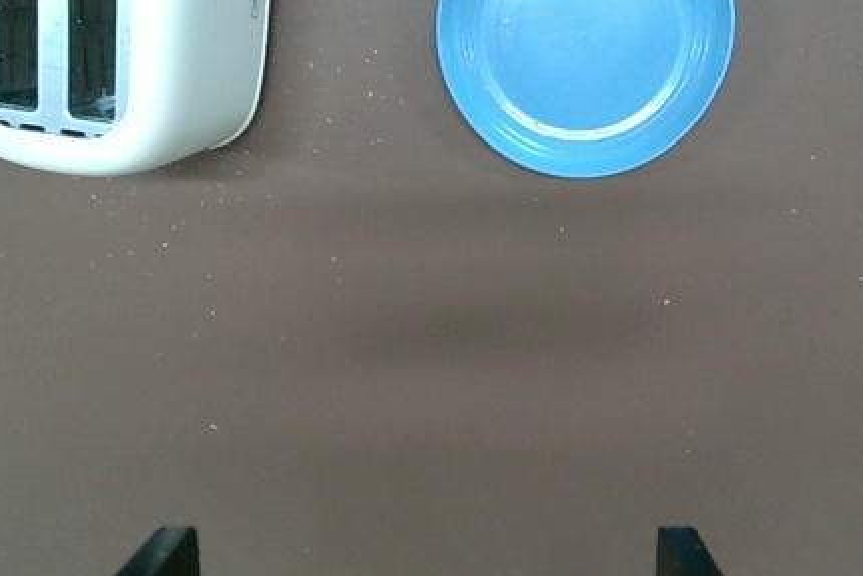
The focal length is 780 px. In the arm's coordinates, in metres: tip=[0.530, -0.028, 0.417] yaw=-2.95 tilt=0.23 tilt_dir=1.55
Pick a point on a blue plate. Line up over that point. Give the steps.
Blue plate: at (587, 19)
Where the gripper would land: (494, 157)
Error right in the picture: about 0.066 m
Error up in the picture: about 0.096 m
Picture right, in the arm's axes = (cos(yaw), sin(yaw)) = (cos(-2.95), sin(-2.95)) = (-0.982, -0.190)
Picture up, in the arm's axes = (-sin(yaw), cos(yaw)) = (0.190, -0.982)
Move = error right * picture right + error up * picture up = 0.066 * (-0.982, -0.190) + 0.096 * (0.190, -0.982) = (-0.047, -0.107) m
Goal = tip + move = (0.530, -0.028) + (-0.047, -0.107) = (0.483, -0.135) m
Distance to move = sqrt((-0.047)^2 + (-0.107)^2) = 0.117 m
Lined up before moving (within 0.02 m)? 0.117 >= 0.02, so no
